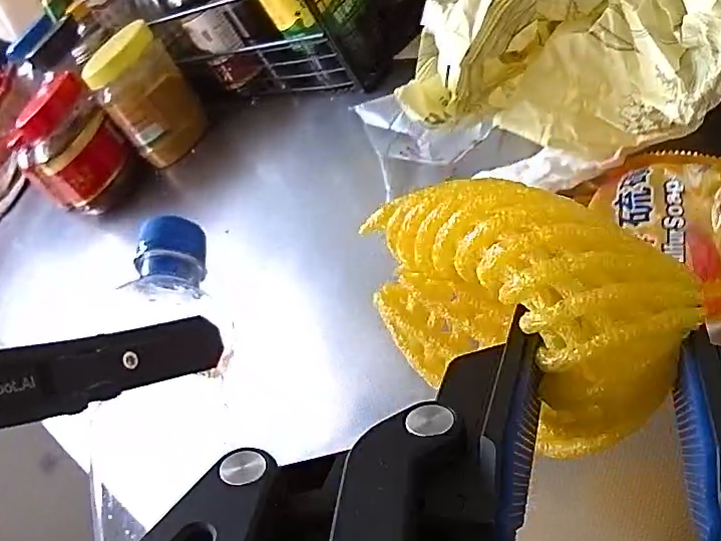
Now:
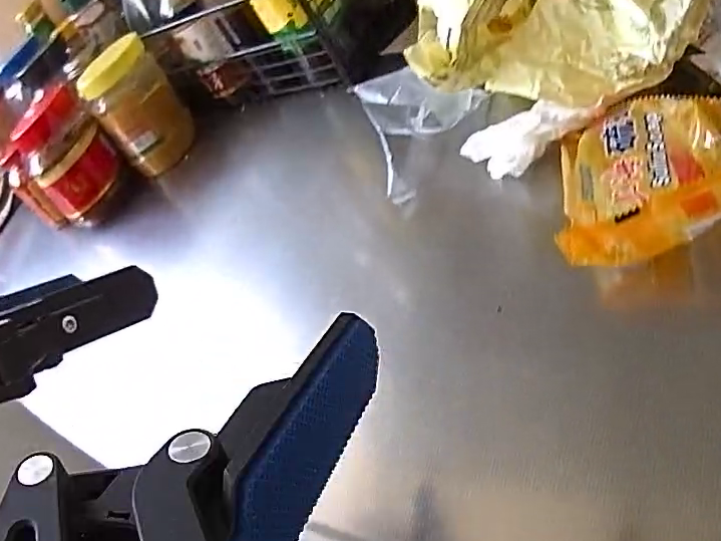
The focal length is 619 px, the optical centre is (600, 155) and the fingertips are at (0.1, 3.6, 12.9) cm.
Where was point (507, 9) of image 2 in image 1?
[517, 43]
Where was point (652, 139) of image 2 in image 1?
[671, 213]
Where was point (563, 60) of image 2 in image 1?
[577, 106]
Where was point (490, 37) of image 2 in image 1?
[502, 68]
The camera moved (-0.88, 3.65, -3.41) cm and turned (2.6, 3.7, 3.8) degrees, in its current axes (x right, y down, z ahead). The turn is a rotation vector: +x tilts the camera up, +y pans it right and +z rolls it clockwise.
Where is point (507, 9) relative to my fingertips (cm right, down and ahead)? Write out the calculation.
In image 1: (517, 43)
Lens distortion: small
Corrected for the turn = (517, 43) rotated by (-2.6, -3.7, -3.8) degrees = (470, 78)
Disparity in y = 78 - 9 = 69 px
Pixels from centre = 78 - 155 = -77 px
Depth = (focal length * move down - pixels from centre * move ahead) / disparity = (619 * 3.65 - (-77) * (-3.41)) / 69 = (2259.35 - 262.57) / 69 = 1996.78 / 69 = 28.9 cm
Right of the camera: about -4.4 cm
Down from the camera: about -7.0 cm
From the fingertips = (right, down, depth) - fingertips = (-4.4, -7.0, 28.9) - (0.1, 3.6, 12.9) = (-4.5, -10.6, 16.0) cm
If I closed now, would that point be between the fingertips? no
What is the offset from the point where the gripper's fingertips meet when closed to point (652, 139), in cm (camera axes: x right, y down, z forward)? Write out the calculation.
In image 1: (671, 213)
Lens distortion: small
Corrected for the turn = (671, 213) rotated by (-2.6, -3.7, -3.8) degrees = (636, 238)
Disparity in y = 238 - 139 = 99 px
Pixels from centre = 238 - 155 = 83 px
Depth = (focal length * move down - pixels from centre * move ahead) / disparity = (619 * 3.65 - 83 * (-3.41)) / 99 = (2259.35 - (-283.03)) / 99 = 2542.38 / 99 = 25.7 cm
Right of the camera = (x - centre x) * depth / focal length = (652 - 600) * 25.7 / 619 = 2.2 cm
Down from the camera = (y - centre y) * depth / focal length = (139 - 155) * 25.7 / 619 = -0.7 cm
From the fingertips = (right, down, depth) - fingertips = (2.2, -0.7, 25.7) - (0.1, 3.6, 12.9) = (2.1, -4.3, 12.8) cm
If I closed now, would that point be between the fingertips? no
